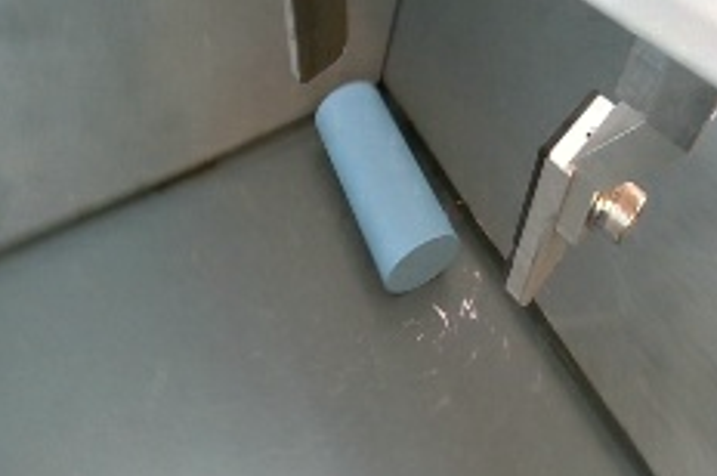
Planning a pinch grasp on the peg: how wide is it? Tell me briefly.
41 mm wide.

What's the range from the camera to the peg? Tell me briefly.
256 mm, roughly.

